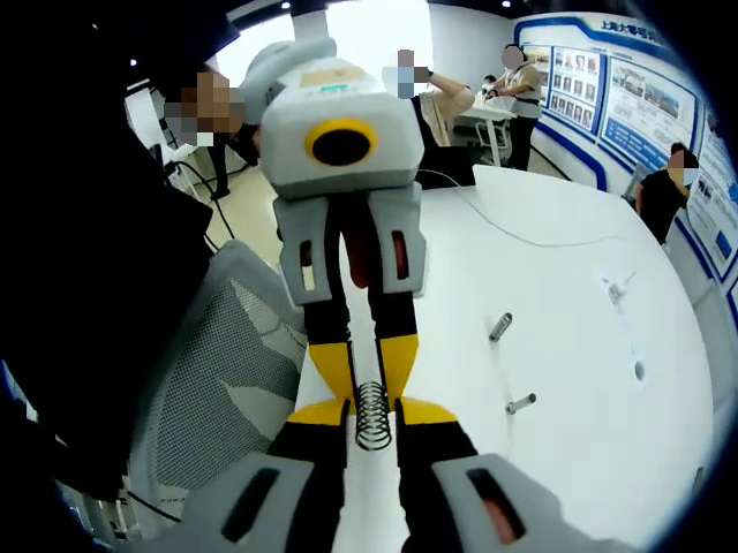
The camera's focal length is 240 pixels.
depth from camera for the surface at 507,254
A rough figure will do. That's 40 centimeters.
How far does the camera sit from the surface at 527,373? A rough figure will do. Maybe 27 centimeters.
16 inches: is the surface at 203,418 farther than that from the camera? No
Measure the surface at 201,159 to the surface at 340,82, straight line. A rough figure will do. roughly 347 centimeters
